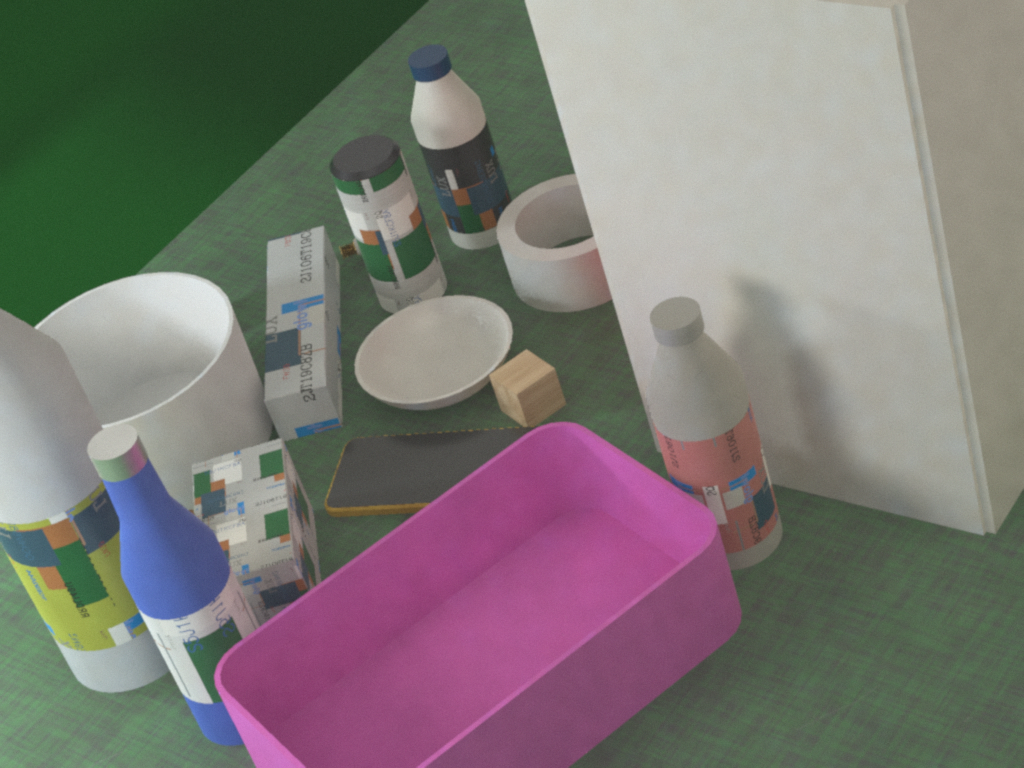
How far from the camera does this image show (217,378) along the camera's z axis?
1566 mm

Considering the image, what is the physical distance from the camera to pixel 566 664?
50.97 inches

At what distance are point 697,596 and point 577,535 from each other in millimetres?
151

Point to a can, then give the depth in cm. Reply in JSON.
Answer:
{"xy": [388, 222], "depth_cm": 164.7}

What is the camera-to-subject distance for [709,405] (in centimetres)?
133.6

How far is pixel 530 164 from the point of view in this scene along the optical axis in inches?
71.53

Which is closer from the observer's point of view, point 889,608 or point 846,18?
point 846,18

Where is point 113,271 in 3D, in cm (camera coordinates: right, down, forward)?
(-35.2, -9.9, 201.6)

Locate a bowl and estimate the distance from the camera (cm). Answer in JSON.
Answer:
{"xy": [434, 352], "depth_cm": 165.7}

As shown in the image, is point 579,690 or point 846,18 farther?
point 579,690

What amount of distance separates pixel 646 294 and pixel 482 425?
222 millimetres

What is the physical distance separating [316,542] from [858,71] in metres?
0.538

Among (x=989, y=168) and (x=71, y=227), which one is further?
(x=71, y=227)

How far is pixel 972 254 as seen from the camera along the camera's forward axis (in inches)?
50.27

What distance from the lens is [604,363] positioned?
5.263ft

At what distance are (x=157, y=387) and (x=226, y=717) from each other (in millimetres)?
384

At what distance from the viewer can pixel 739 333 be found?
4.548 feet

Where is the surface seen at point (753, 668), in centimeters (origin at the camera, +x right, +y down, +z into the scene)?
(14.3, 16.9, 135.3)

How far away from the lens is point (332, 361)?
1.649 meters
